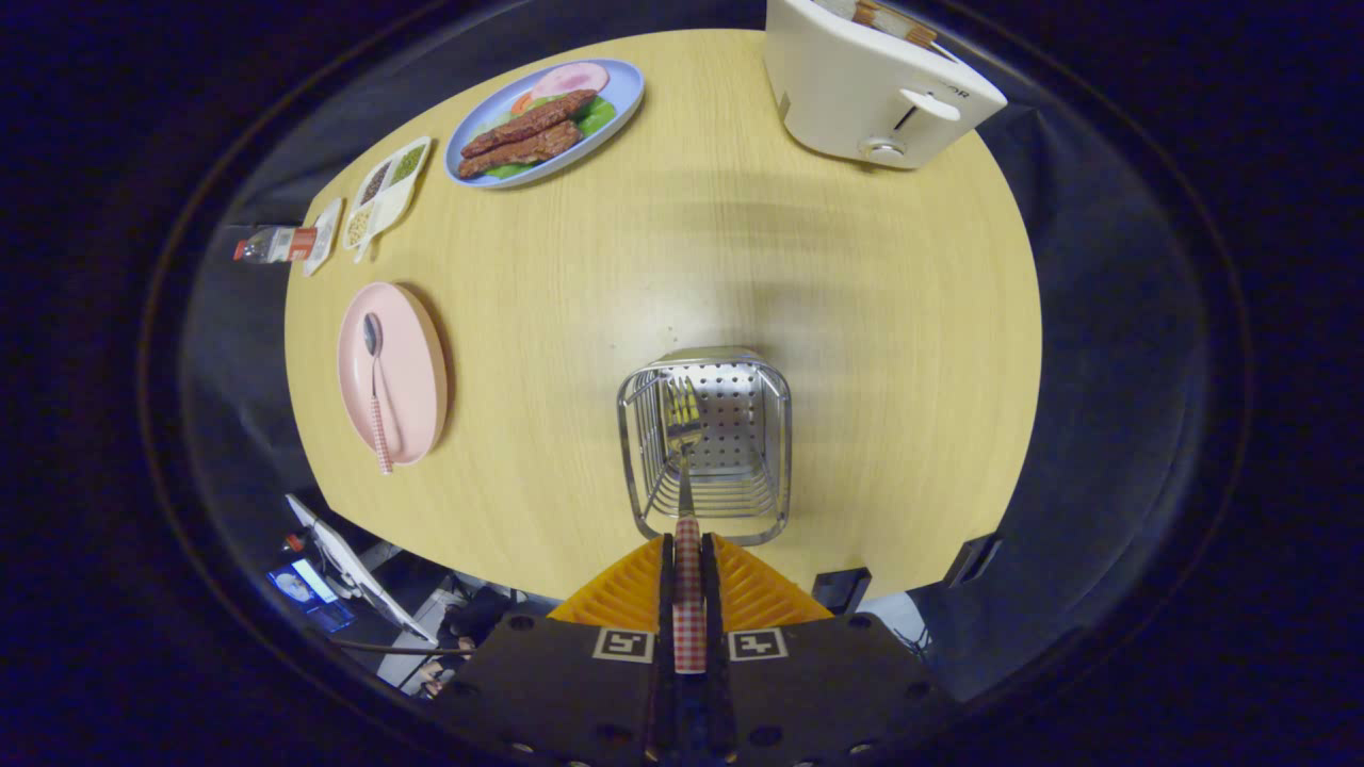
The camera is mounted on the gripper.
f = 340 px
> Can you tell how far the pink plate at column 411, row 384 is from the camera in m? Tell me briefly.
It's 0.269 m away.
